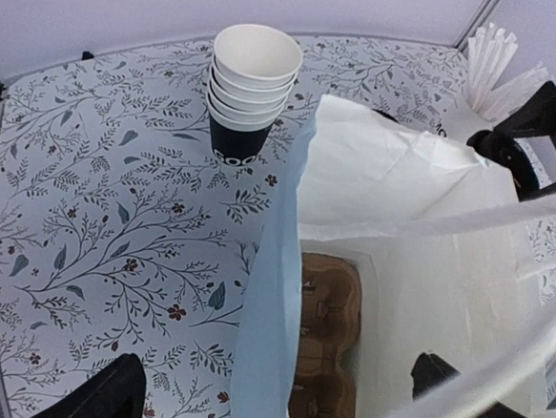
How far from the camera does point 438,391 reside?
0.247 feet

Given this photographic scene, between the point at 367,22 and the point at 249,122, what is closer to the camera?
the point at 249,122

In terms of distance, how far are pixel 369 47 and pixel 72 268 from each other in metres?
0.699

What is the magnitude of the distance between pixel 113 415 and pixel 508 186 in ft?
0.687

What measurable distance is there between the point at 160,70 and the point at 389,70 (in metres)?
0.458

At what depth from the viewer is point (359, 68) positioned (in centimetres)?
59.6

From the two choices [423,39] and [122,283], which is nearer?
[122,283]

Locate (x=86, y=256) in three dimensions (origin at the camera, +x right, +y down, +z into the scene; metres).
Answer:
(-0.224, 0.055, 0.333)

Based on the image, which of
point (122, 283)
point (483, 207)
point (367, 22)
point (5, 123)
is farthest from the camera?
point (367, 22)

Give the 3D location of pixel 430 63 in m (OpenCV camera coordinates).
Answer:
(0.376, -0.359, 0.688)

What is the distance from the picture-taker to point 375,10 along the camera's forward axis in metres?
0.624

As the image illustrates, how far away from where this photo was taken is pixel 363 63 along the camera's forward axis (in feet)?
1.999

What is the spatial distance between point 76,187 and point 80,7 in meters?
0.313

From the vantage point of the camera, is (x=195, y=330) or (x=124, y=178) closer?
(x=195, y=330)

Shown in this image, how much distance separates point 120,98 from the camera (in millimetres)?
442

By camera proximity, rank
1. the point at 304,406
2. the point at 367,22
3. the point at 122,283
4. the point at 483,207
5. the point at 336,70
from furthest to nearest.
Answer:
the point at 367,22
the point at 336,70
the point at 122,283
the point at 304,406
the point at 483,207

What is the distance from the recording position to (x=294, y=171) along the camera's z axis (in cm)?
12.3

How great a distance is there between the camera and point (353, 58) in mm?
610

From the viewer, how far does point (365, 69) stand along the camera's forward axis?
0.601 m

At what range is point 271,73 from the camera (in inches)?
13.12

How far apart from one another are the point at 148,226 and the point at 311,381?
0.253 meters

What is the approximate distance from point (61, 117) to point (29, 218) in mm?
167

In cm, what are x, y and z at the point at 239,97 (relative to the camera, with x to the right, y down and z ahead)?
(-3.6, -10.6, 29.7)
